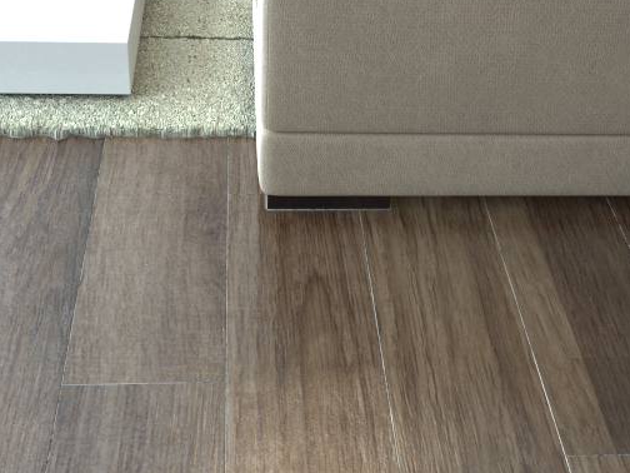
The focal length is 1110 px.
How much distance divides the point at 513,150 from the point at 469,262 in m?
0.27

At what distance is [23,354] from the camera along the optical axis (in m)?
2.13

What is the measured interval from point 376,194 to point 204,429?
74cm

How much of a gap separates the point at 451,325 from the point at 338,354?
0.25m

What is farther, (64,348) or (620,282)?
(620,282)

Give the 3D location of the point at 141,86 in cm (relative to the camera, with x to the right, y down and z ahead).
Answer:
(-45, -39, 290)

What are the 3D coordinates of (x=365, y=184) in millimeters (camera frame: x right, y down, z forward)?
(114, -117, 2479)

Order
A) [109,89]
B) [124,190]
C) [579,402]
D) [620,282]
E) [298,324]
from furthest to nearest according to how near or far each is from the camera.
[109,89] > [124,190] > [620,282] > [298,324] > [579,402]

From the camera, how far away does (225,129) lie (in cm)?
277

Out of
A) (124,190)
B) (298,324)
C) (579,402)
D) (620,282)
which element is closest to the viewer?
(579,402)

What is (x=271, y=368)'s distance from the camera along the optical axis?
2.13 m

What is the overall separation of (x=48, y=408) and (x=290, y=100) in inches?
31.2

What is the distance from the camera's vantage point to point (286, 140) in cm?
240

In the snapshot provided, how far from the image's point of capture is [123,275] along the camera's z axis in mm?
2328

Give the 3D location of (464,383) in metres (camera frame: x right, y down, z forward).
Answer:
(0.28, 0.28, 2.12)

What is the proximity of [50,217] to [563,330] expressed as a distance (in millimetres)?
1135

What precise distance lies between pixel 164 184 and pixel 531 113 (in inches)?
33.9

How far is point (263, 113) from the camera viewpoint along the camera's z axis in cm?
237

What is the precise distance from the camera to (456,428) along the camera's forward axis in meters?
2.03

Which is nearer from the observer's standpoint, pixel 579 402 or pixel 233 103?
pixel 579 402

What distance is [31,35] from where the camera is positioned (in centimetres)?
275

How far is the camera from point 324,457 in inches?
77.3

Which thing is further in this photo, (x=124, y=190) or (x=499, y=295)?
(x=124, y=190)
